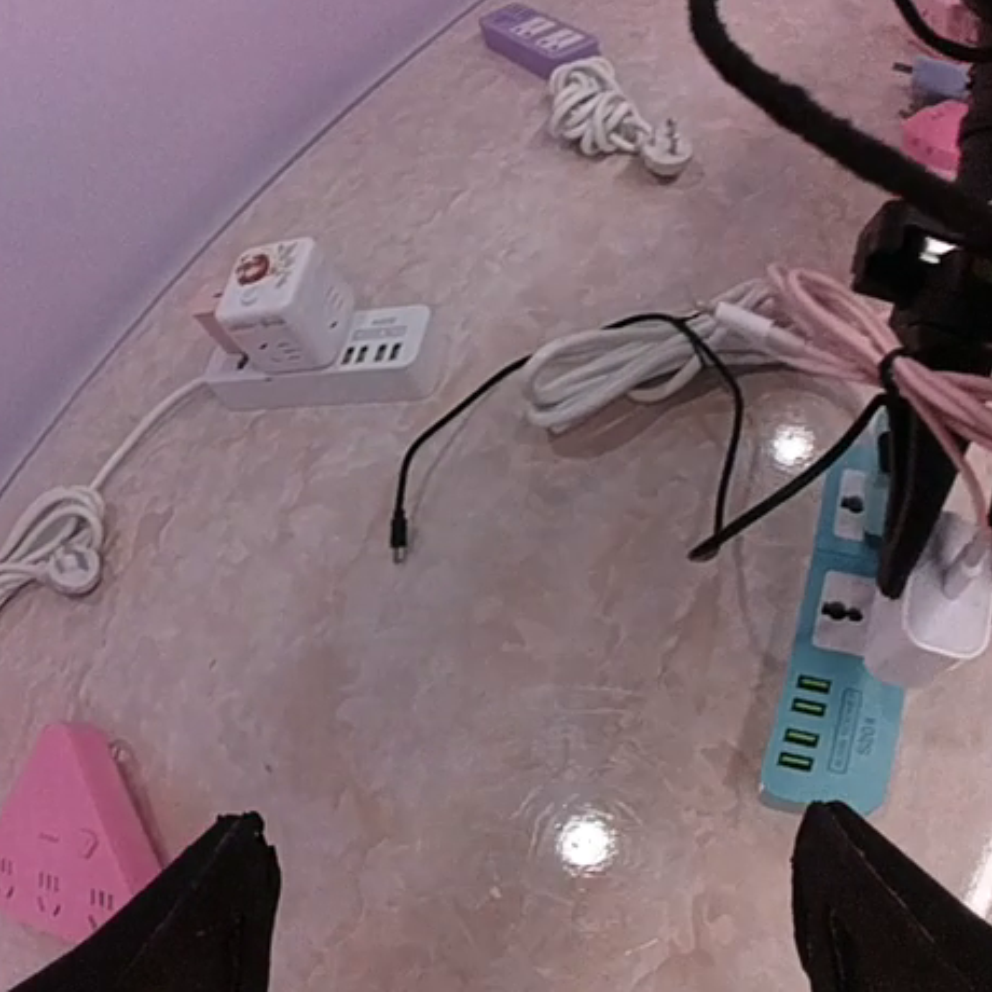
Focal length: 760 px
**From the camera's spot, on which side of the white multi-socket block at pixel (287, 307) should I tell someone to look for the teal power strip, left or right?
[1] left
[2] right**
[2] right

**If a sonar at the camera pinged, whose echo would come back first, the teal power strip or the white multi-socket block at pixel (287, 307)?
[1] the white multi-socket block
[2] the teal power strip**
[2] the teal power strip

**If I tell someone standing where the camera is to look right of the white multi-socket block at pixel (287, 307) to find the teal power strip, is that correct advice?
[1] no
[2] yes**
[2] yes

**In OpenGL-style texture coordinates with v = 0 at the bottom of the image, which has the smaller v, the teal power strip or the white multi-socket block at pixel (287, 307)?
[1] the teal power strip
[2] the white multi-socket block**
[1] the teal power strip

